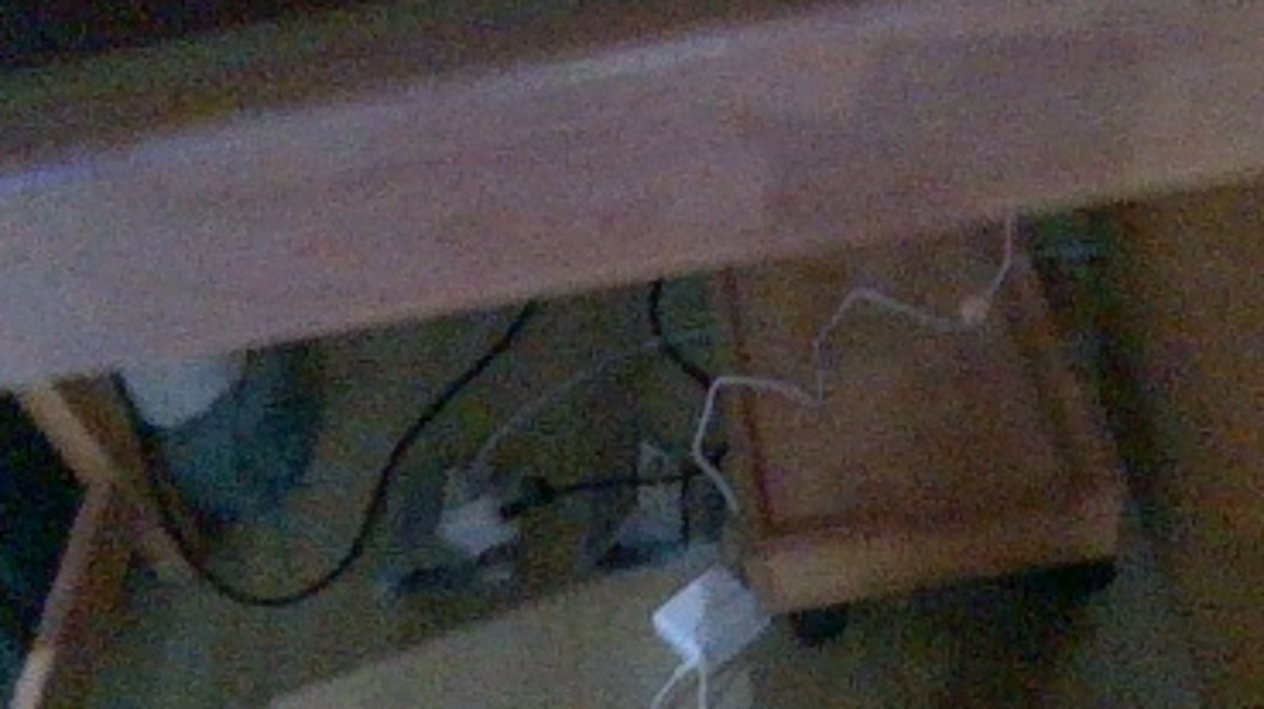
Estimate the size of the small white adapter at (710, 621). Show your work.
Real size ≈ 7.5 cm
Endpoints: (674, 653), (747, 590)
Size in pixels = √((747 − 674)² + (653 − 590)²) = 96 px
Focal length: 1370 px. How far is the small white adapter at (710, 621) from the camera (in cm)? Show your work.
Distance from the camera = focal length × real size / size in pixels = 1370 × 7.5 / 96 = 107.0 cm
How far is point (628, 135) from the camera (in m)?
0.244
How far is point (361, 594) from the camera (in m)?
1.152
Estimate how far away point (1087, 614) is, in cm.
100.9
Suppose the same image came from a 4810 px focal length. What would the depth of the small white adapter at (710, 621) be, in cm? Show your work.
Distance from the camera = focal length × real size / size in pixels = 4810 × 7.5 / 96 = 375.8 cm
